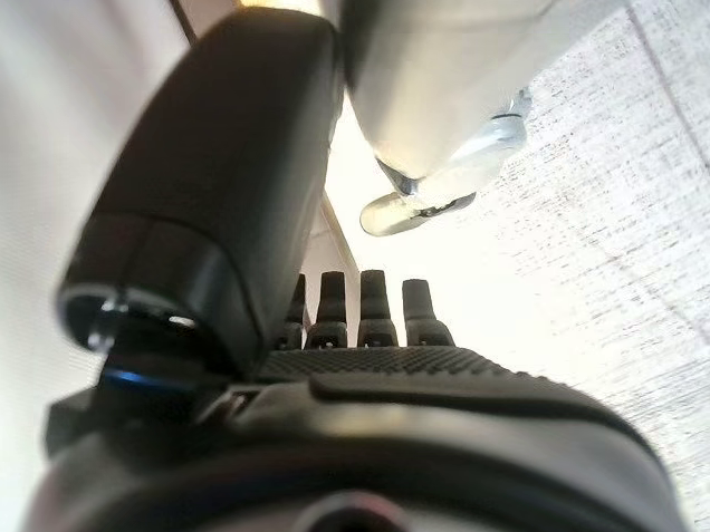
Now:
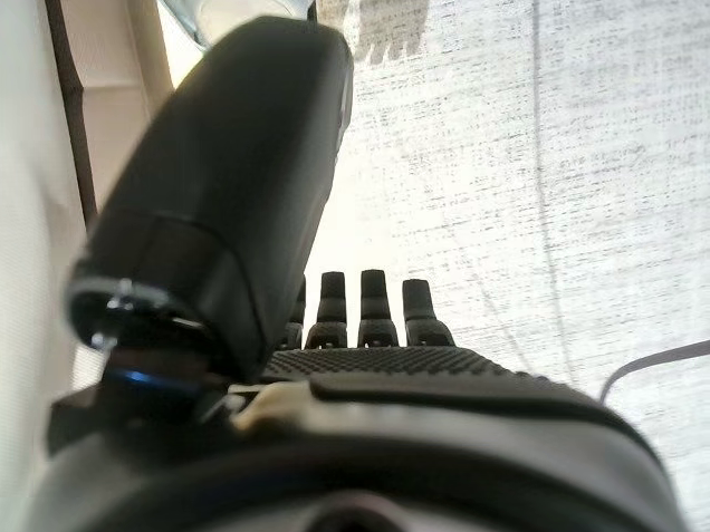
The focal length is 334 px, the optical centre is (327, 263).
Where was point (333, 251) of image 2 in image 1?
[497, 315]
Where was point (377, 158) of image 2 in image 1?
[517, 212]
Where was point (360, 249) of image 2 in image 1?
[527, 306]
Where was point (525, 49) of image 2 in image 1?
[639, 60]
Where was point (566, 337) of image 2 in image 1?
out of view
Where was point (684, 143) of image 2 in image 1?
out of view
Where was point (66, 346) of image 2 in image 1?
hidden
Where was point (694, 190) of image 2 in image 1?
out of view
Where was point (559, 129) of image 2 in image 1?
out of view
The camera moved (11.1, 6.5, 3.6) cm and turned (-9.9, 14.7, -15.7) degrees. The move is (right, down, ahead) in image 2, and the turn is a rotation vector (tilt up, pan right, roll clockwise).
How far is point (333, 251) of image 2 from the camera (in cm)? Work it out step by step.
Same point in image 1: (497, 315)
Lens distortion: small
With the camera's turn undone = (497, 315) rotated by (9.9, -14.7, 15.7) degrees = (388, 284)
Disparity in x = 388 - 333 = 55 px
Pixels from centre = 388 - 327 = 61 px
Depth = (focal length * move right - pixels from centre * move ahead) / disparity = (334 * 11.1 - 61 * 3.6) / 55 = (3707.4 - 219.6) / 55 = 3487.8 / 55 = 63.4 cm
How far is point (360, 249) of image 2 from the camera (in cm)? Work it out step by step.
Same point in image 1: (527, 306)
Lens distortion: small
With the camera's turn undone = (527, 306) rotated by (9.9, -14.7, 15.7) degrees = (414, 282)
Disparity in x = 414 - 360 = 54 px
Pixels from centre = 414 - 327 = 87 px
Depth = (focal length * move right - pixels from centre * move ahead) / disparity = (334 * 11.1 - 87 * 3.6) / 54 = (3707.4 - 313.2) / 54 = 3394.2 / 54 = 62.9 cm
